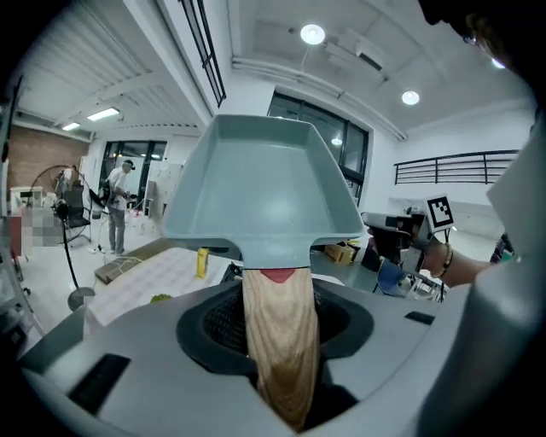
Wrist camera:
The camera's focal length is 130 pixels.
For the surface at [331, 265] versus the surface at [375, 154], closer to the camera is the surface at [331, 265].
The distance from the camera to the surface at [196, 132] comes out to 2.79 meters.
The actual distance between the surface at [196, 132] and the surface at [345, 125] is close to 4.99 meters.
Judging by eye, the surface at [345, 125] is 3.82 meters from the camera.
